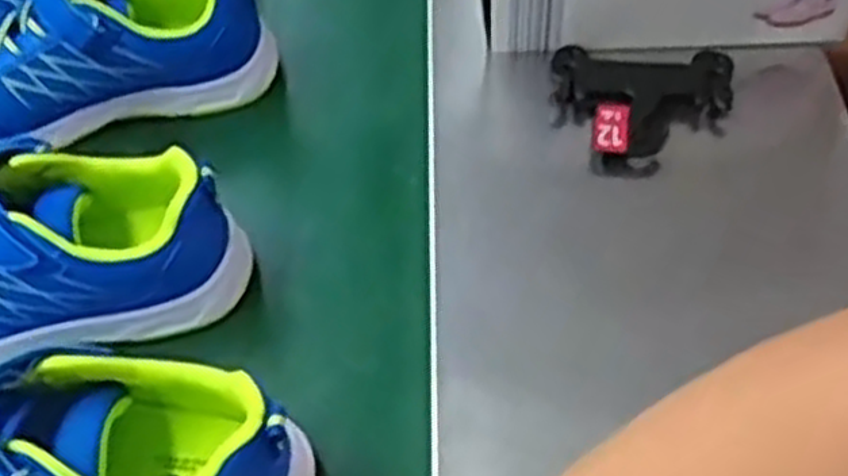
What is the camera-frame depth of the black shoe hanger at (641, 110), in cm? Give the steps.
Edges: (551, 100), (733, 100)
Physical span across the view ≈ 10.7 cm
Apparent span = 733 − 551 = 182 px
Focal length ≈ 1010 px
Distance = focal length × physical span ÷ apparent span = 1010 × 10.7 ÷ 182 = 59.4 cm
